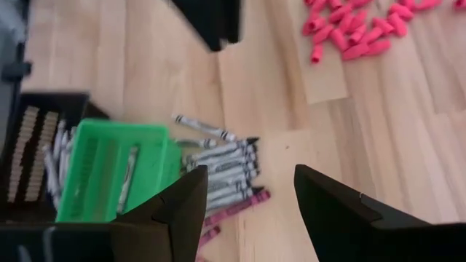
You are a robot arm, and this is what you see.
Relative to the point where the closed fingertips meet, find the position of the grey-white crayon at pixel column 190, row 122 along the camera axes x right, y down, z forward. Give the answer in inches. [-2.3, -1.2, 6.8]
